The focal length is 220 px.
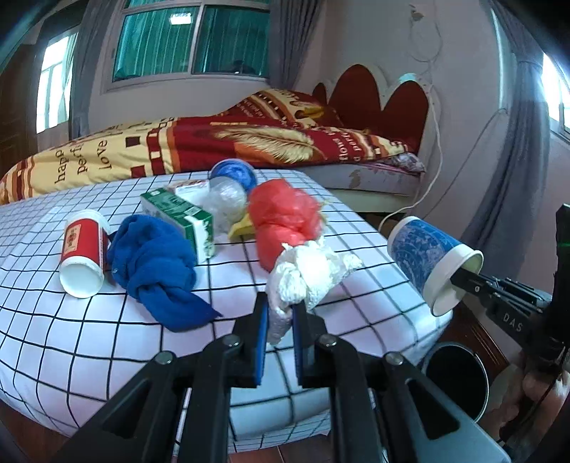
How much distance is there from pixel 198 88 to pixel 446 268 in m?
2.134

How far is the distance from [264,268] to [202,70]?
84.83 inches

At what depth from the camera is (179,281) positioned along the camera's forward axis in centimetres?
18.0

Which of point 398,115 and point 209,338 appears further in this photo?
point 398,115

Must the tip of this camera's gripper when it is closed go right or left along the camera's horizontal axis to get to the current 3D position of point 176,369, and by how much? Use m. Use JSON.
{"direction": "left", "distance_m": 0.035}

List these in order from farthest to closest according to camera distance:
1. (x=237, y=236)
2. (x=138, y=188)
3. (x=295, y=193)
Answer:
(x=138, y=188) → (x=237, y=236) → (x=295, y=193)

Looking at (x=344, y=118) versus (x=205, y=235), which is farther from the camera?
(x=344, y=118)

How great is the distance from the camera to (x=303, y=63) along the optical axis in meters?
1.587

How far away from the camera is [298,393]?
0.135 metres

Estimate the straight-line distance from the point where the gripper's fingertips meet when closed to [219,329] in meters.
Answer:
0.076

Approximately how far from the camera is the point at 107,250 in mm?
188

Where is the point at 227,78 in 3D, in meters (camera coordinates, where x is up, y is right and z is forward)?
(1.501, -0.471, 1.545)

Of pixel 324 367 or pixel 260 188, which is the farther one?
pixel 260 188

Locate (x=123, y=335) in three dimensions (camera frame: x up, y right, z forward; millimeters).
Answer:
(-82, -136, 143)

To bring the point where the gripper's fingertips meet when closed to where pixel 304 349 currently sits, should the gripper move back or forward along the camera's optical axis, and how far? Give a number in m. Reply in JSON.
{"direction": "back", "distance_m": 0.057}

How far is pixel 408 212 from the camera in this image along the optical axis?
1.012 meters

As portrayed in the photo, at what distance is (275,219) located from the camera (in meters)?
0.219

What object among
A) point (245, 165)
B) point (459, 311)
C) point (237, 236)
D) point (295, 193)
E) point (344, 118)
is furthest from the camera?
point (344, 118)

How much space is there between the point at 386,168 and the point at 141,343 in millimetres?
939

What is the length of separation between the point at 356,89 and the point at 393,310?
61.34 inches

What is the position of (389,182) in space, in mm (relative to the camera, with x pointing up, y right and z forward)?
(258, 476, 824)

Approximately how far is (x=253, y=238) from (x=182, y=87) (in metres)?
1.975

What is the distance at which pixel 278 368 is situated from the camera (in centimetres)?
14.6

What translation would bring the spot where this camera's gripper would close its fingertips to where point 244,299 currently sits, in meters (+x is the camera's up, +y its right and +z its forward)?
(-0.020, -0.033, 0.073)

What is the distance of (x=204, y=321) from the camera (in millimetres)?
172

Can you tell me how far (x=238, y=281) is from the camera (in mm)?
223

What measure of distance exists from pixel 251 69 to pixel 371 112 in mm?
1344
